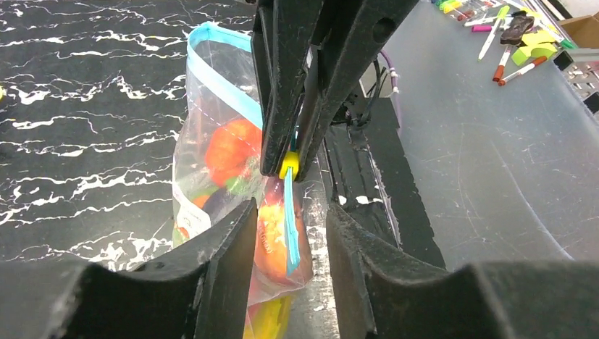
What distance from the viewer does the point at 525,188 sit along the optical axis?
47.7 centimetres

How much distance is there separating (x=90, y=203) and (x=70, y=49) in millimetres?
297

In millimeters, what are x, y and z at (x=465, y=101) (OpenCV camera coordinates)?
(293, -121, 554)

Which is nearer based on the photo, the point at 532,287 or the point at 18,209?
the point at 532,287

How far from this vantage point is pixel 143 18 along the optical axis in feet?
1.863

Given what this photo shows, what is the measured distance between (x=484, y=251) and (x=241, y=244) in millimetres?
419

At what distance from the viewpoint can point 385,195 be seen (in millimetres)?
442

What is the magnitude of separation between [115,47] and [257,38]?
0.484m

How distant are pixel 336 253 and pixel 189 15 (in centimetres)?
61.7

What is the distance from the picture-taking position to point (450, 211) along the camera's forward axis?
1.451 ft

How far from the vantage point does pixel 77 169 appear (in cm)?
41.2

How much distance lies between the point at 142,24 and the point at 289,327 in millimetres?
560

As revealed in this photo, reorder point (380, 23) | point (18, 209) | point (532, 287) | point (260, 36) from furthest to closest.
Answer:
point (18, 209), point (260, 36), point (380, 23), point (532, 287)

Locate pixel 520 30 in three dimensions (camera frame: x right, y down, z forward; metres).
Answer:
(0.444, -0.279, 0.630)

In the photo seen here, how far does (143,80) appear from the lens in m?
0.497

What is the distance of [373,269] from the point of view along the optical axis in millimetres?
72

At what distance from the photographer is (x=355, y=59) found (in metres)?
0.123

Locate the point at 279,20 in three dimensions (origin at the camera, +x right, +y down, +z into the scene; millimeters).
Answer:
(-7, -53, 111)

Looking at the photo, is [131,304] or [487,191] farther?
[487,191]

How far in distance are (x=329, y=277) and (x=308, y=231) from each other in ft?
0.205

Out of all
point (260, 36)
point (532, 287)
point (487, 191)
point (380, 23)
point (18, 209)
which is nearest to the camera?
point (532, 287)

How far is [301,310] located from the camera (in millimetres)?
358

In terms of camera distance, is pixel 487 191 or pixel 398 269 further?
pixel 487 191
